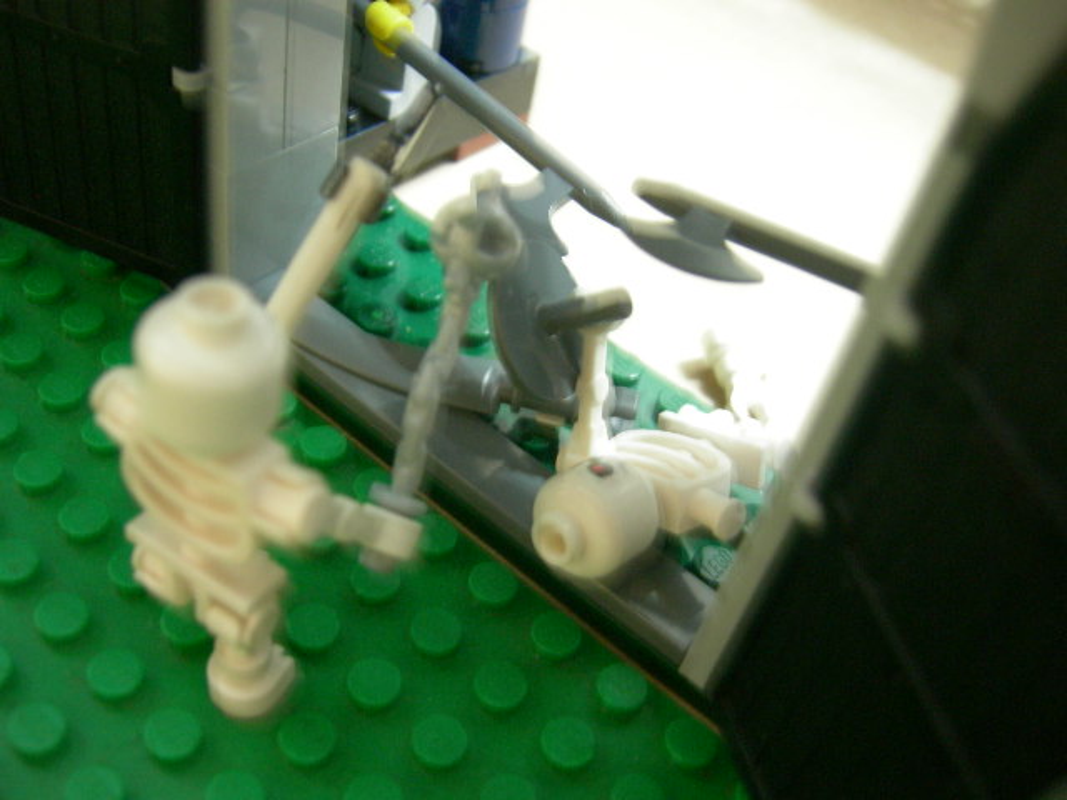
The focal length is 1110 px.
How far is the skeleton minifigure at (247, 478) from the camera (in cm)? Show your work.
Edges: (360, 158), (240, 719)
Physical span ≈ 4.7 cm
Apparent span = √((360 - 240)² + (719 - 158)²) = 574 px
Depth = focal length × physical span / apparent span = 1110 × 4.7 / 574 = 9.1 cm
